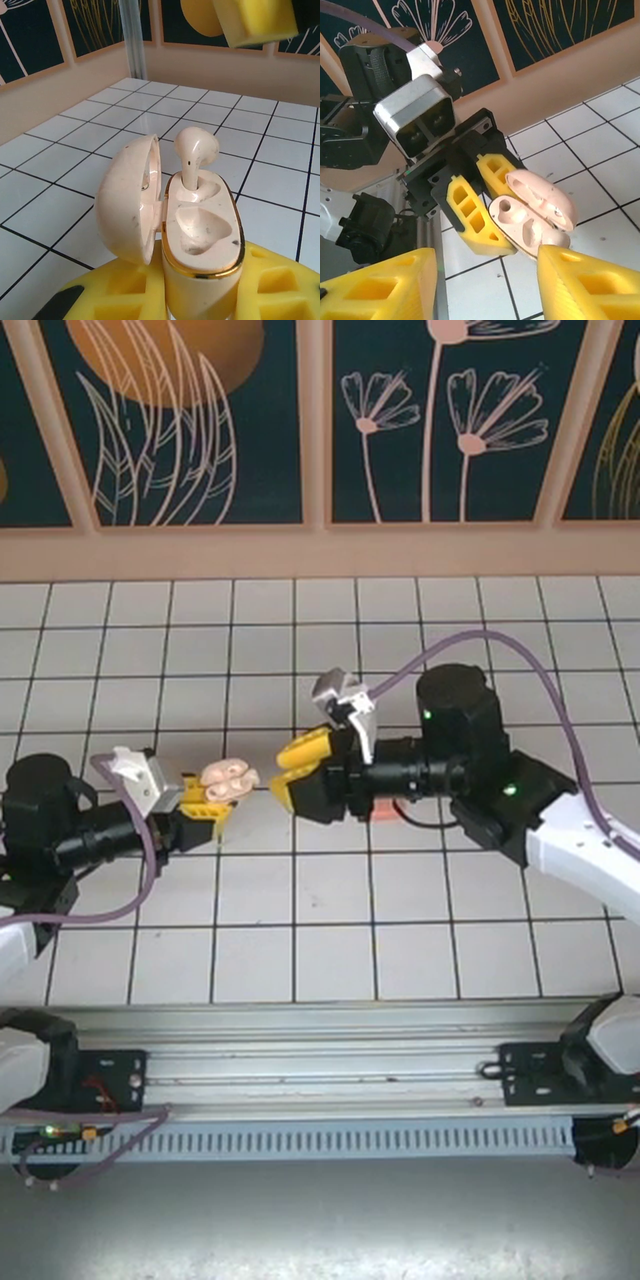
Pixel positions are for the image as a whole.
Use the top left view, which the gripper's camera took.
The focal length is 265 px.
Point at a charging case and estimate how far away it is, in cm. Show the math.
Position in the image: (200, 233)
Edge pixels: (113, 160), (236, 286)
Size in pixels = √((236 - 113)² + (286 - 160)²) = 176 px
Actual size ≈ 4.6 cm
Depth = focal length · actual size / size in pixels = 265 · 4.6 / 176 = 6.9 cm
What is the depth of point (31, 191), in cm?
43.7
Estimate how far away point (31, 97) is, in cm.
58.8
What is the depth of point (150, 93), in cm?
76.3
